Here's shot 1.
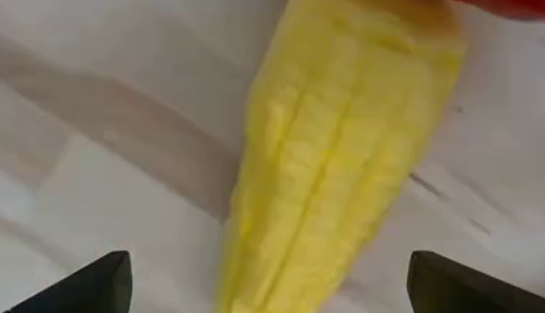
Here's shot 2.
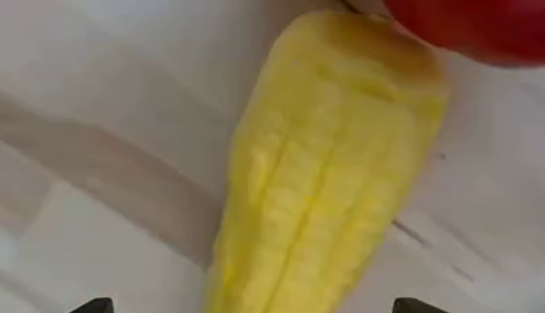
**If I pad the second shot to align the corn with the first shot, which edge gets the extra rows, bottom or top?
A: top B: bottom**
B

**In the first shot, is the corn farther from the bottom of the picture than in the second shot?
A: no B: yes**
B

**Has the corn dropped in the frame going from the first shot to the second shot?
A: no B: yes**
B

